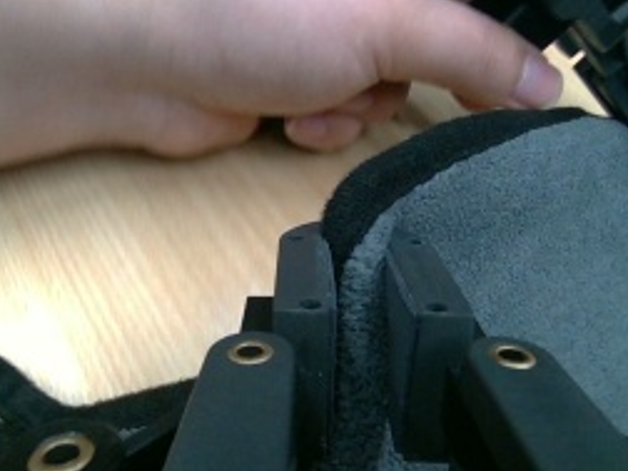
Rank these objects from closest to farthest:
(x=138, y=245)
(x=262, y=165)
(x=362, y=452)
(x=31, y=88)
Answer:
1. (x=362, y=452)
2. (x=31, y=88)
3. (x=138, y=245)
4. (x=262, y=165)

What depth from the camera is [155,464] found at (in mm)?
64

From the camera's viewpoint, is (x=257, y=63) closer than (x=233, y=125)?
Yes

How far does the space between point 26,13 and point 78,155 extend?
0.058 m

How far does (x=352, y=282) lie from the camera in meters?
0.098

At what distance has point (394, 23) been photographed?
15.7cm

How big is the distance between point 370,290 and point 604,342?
10.7cm

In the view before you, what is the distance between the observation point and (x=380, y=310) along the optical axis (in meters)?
0.097

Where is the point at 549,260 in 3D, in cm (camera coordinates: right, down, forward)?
(7.3, 0.8, 17.0)

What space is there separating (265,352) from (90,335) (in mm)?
95

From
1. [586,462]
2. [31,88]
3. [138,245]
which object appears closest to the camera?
[586,462]

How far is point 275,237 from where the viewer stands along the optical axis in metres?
0.180

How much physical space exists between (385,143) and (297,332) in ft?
0.500

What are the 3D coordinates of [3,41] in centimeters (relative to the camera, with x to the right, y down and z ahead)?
(-7.8, -4.9, 13.5)

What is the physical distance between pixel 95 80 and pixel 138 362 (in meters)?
0.079

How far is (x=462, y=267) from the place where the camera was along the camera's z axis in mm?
158

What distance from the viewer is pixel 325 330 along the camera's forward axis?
0.256ft

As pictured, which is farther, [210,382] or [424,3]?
[424,3]

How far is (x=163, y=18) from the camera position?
143mm

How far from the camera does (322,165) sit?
0.666 ft

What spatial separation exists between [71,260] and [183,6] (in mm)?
79

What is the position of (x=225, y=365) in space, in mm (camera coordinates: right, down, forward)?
(-11, 17, 68)
